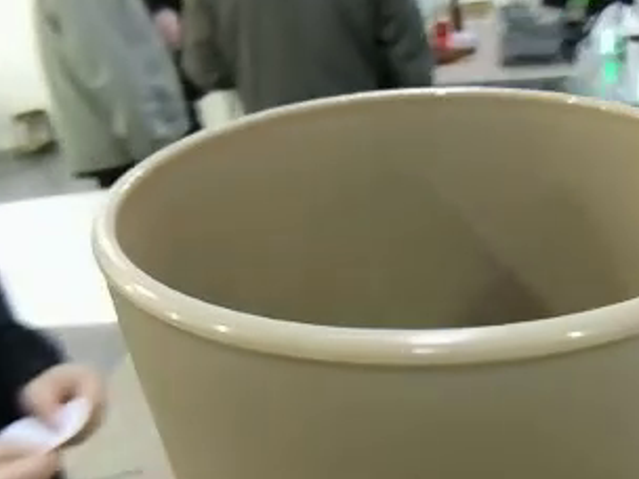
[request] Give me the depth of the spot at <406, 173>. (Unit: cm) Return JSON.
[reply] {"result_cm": 12.1}
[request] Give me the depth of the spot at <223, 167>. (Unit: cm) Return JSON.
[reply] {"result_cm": 10.8}
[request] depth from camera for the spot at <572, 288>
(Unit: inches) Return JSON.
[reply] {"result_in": 4.6}
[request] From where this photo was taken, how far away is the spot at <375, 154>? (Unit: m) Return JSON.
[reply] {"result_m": 0.119}
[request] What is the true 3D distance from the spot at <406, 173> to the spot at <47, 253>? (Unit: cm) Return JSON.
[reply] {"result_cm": 111.8}
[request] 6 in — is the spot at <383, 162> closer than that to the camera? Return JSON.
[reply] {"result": true}
